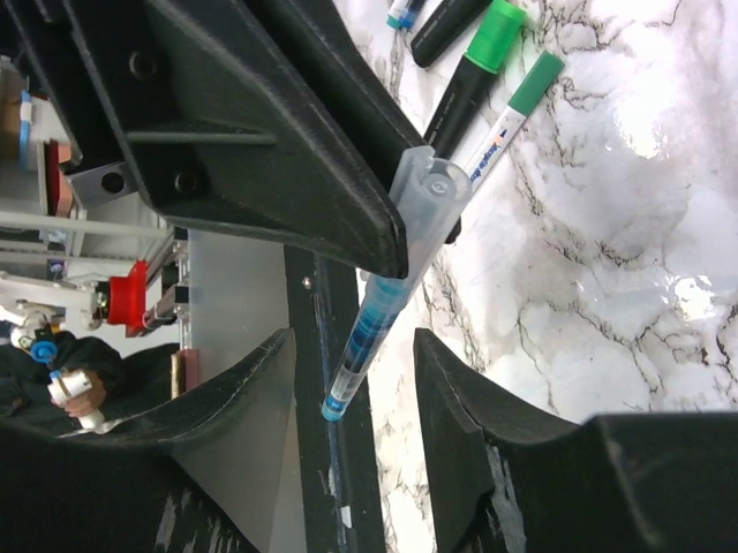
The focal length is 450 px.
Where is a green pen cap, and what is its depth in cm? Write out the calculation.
Position in the image: (488, 51)
Opposite edges: (480, 27), (511, 43)
Size in the image = √((511 - 480)² + (43 - 27)²) = 35 px
Actual size ≈ 2.0 cm
Depth = focal length × actual size / size in the image = 450 × 2.0 / 35 = 25.7 cm
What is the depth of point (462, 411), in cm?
8.0
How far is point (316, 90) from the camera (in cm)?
9.4
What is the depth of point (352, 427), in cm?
36.5
